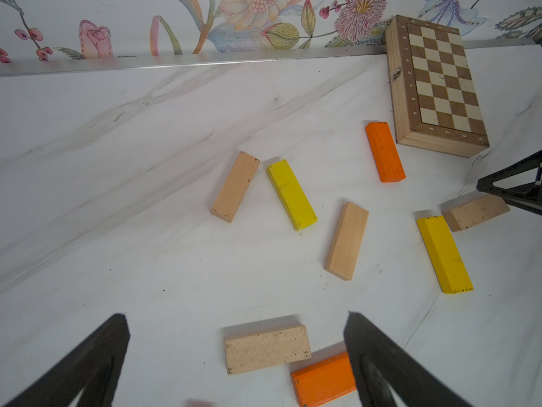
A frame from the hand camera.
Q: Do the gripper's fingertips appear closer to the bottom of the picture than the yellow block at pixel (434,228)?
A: yes
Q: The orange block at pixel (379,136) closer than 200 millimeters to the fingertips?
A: no
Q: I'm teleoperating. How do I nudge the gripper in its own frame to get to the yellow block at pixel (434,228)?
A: right: 255 millimeters, down: 78 millimeters, forward: 185 millimeters
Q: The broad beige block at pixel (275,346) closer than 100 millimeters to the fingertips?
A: no
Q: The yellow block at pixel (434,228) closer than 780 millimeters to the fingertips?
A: yes
